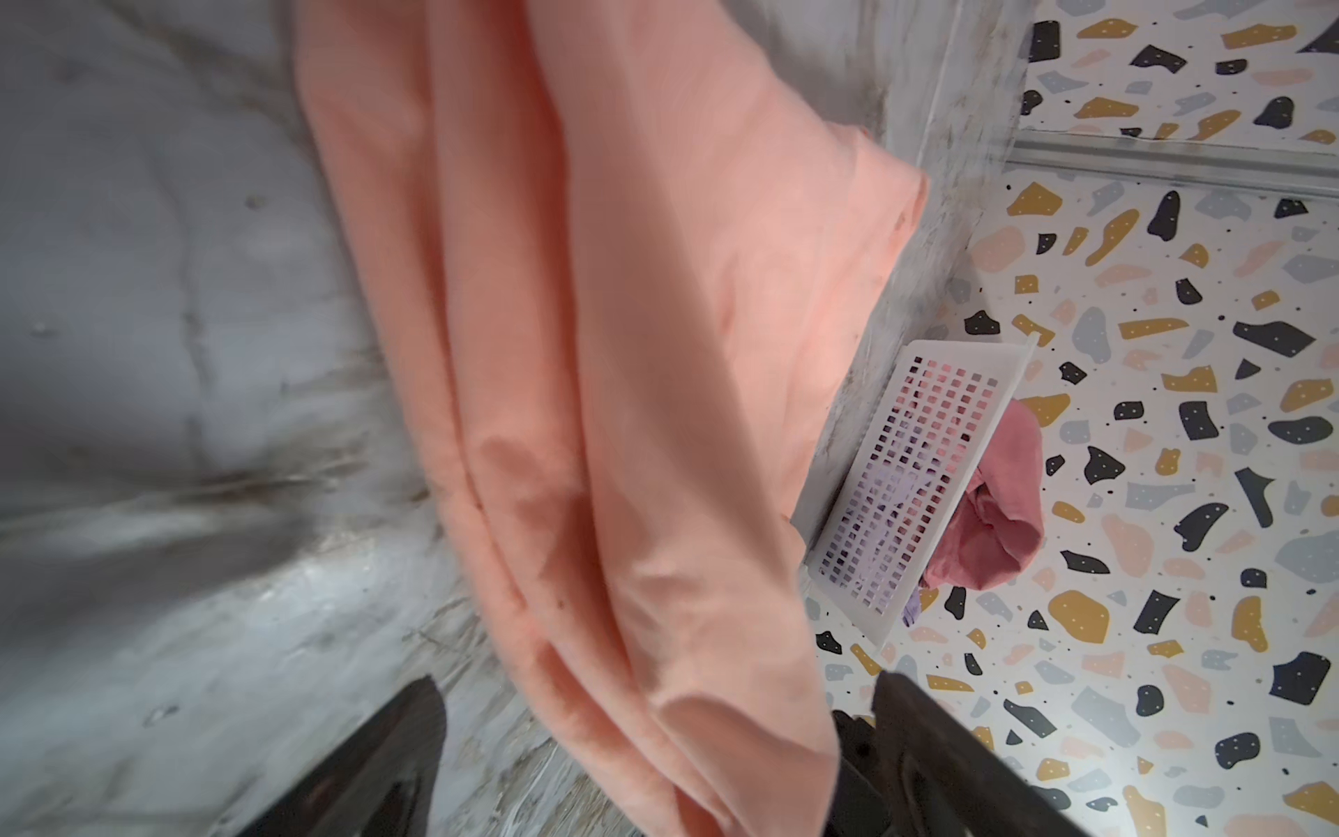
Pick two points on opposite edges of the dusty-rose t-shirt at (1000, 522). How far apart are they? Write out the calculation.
Actual size ≈ 18.2 cm
Edge pixels: (968, 588), (1041, 441)
Size in the image = √((1041 − 968)² + (588 − 441)²) = 164 px
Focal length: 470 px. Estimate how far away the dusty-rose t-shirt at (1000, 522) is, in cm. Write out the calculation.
Distance from the camera = focal length × actual size ÷ size in the image = 470 × 18.2 ÷ 164 = 52.2 cm
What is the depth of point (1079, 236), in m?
0.59
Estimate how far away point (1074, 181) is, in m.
0.59
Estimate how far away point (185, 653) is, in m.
0.09
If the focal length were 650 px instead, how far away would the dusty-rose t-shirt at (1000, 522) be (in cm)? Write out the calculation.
Distance from the camera = focal length × actual size ÷ size in the image = 650 × 18.2 ÷ 164 = 72.1 cm
